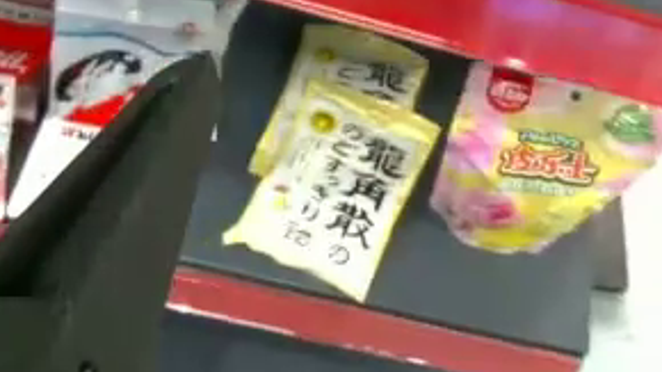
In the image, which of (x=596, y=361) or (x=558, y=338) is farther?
(x=596, y=361)

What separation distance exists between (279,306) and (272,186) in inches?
4.12

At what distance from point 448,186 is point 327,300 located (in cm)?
14.3

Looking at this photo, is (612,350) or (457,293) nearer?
(457,293)

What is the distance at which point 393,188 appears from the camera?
70.3 centimetres

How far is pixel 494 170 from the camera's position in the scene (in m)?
0.614

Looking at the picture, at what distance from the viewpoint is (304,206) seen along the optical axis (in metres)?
0.681

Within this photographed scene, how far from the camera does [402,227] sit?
2.321 feet

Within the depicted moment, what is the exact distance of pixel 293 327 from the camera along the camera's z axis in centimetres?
68.9

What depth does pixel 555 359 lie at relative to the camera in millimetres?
669

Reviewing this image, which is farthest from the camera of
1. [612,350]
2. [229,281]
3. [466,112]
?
[612,350]

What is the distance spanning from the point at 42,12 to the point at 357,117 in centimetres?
31.0

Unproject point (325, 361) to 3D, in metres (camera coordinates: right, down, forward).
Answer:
(-0.001, 0.232, 1.044)

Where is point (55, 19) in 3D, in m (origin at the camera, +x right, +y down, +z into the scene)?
(-0.243, -0.151, 0.712)

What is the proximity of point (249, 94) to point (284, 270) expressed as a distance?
187mm

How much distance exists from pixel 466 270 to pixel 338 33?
28.1cm

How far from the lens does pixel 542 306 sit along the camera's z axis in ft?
2.252

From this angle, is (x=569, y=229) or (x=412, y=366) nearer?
(x=569, y=229)

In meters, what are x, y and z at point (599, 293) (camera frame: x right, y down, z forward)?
(0.458, 0.185, 1.253)

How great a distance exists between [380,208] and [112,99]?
0.254 metres

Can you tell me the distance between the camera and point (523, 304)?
68.6 centimetres

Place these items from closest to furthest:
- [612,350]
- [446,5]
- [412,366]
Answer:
[446,5], [412,366], [612,350]

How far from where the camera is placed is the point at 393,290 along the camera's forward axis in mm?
677
